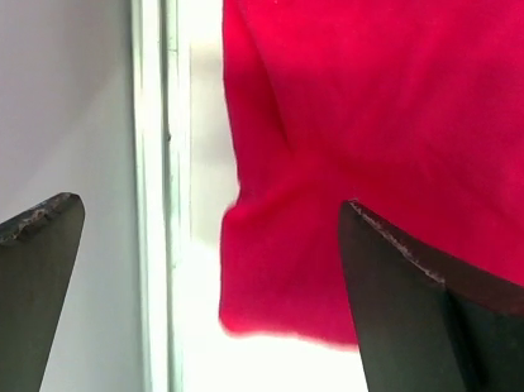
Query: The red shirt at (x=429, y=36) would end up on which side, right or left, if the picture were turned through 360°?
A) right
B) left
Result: A
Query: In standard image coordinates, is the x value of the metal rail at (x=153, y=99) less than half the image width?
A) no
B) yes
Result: B
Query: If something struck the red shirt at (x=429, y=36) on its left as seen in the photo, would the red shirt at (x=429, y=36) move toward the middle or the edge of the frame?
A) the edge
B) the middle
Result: A
